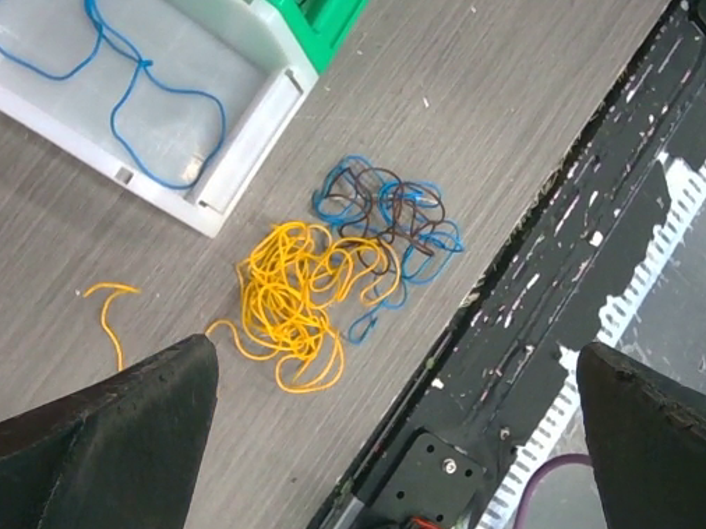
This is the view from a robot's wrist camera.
How far off are the gripper fingertips from the white bin seen at (205, 27)? Answer in a sentence. The Euclidean distance from the gripper fingertips to the white bin seen at (205, 27) is 304 mm.
